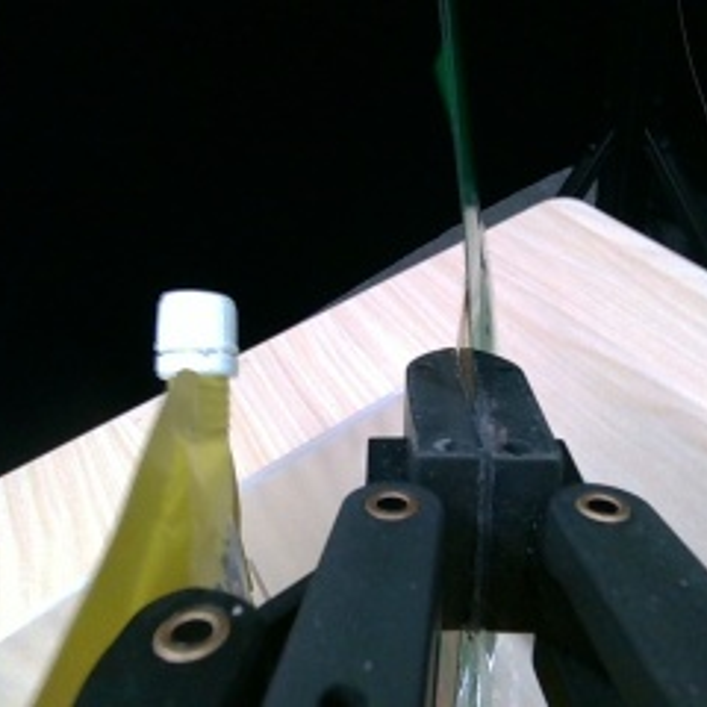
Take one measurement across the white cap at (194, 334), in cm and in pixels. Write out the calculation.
Actual span ≈ 2.0 cm
Edge pixels: (154, 334), (237, 334)
Span in the image = 237 − 154 = 83 px
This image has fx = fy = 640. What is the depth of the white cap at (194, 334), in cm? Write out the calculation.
Depth = focal length × actual span ÷ span in the image = 640 × 2.0 ÷ 83 = 15.4 cm
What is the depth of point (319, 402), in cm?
40.3
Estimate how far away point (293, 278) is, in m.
0.988
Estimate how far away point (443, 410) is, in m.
0.091
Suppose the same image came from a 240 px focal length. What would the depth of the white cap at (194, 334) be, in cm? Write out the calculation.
Depth = focal length × actual span ÷ span in the image = 240 × 2.0 ÷ 83 = 5.8 cm
